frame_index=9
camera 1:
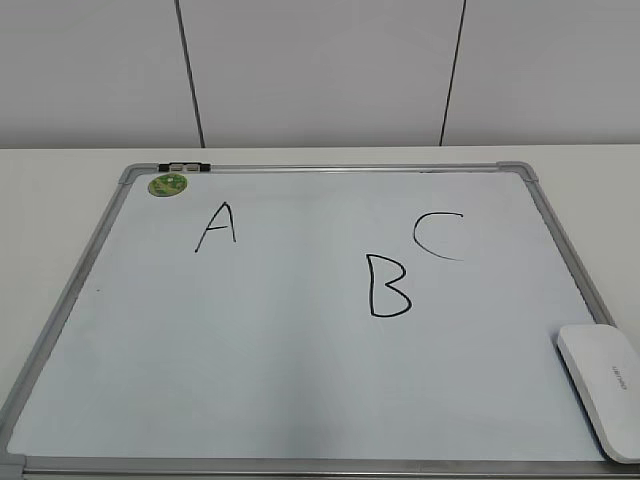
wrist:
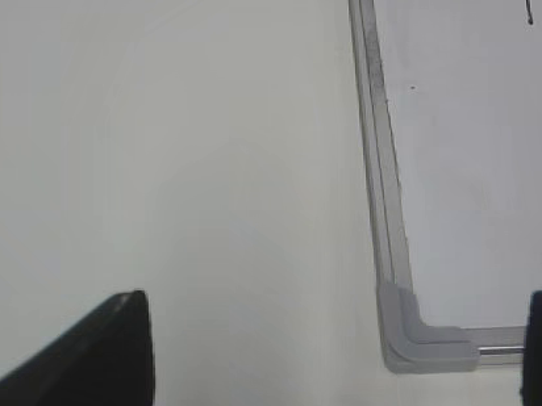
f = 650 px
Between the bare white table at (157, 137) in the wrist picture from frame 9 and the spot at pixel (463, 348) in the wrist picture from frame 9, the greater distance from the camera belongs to the bare white table at (157, 137) in the wrist picture from frame 9.
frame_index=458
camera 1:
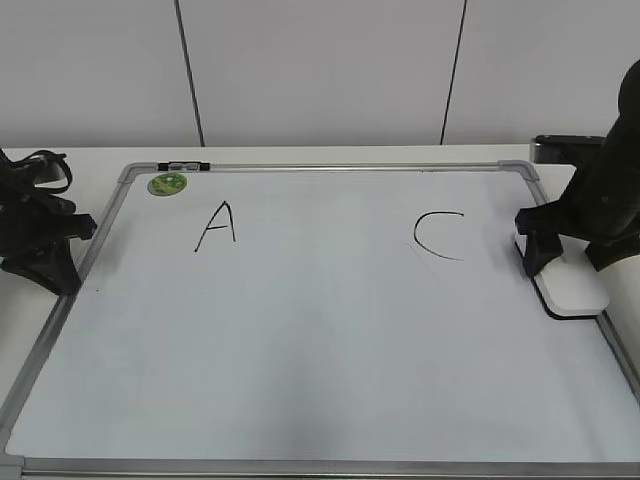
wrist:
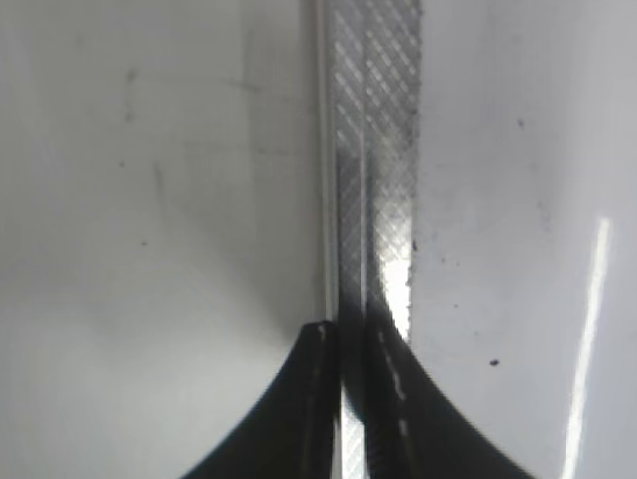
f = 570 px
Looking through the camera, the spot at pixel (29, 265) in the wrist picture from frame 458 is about 11 cm away.
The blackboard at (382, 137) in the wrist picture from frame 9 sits 44 cm from the camera.
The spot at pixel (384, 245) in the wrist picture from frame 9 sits 39 cm from the camera.
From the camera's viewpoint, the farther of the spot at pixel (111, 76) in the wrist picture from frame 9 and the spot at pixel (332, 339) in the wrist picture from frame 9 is the spot at pixel (111, 76) in the wrist picture from frame 9.
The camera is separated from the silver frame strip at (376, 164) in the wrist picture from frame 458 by 11 cm.
